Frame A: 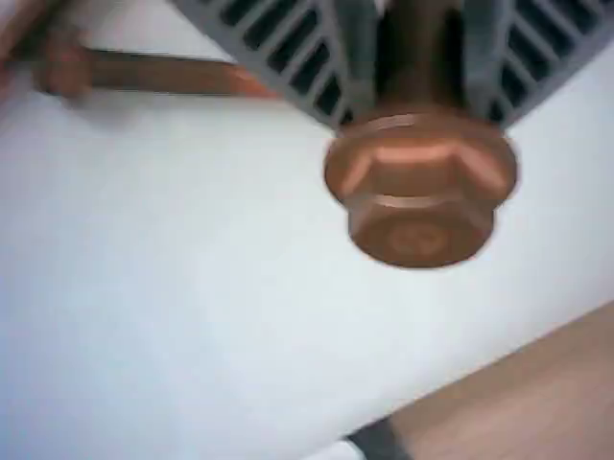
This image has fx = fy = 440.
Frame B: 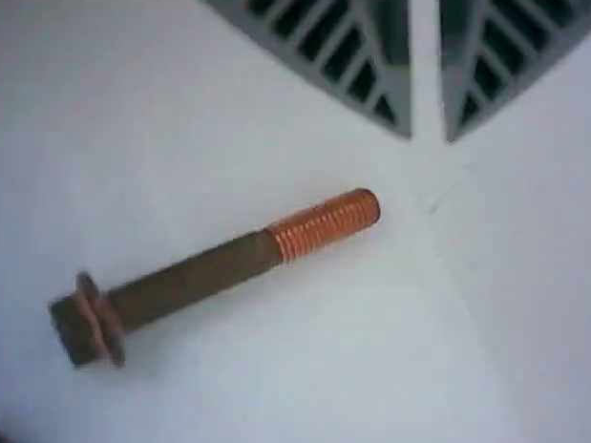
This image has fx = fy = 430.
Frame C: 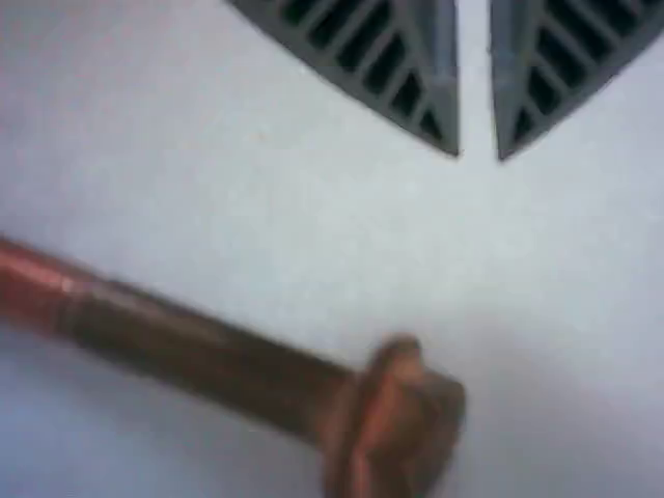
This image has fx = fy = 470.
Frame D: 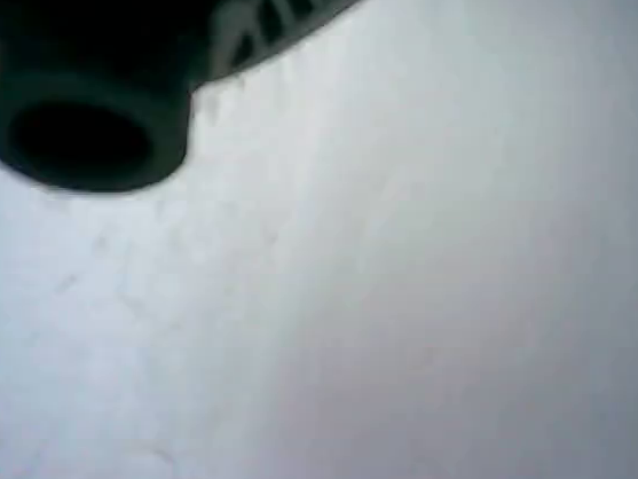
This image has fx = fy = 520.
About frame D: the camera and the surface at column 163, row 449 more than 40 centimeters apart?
Nope
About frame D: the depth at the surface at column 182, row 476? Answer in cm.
23.4 centimeters
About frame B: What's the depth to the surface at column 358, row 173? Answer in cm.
21.1 centimeters
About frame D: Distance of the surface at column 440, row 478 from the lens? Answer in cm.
24.5 centimeters
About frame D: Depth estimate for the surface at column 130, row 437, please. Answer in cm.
23.2 centimeters
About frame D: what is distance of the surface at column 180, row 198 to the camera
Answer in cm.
23.6 centimeters
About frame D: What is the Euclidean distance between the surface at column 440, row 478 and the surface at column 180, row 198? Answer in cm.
17.6 centimeters
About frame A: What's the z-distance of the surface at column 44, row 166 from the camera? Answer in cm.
26.0 centimeters
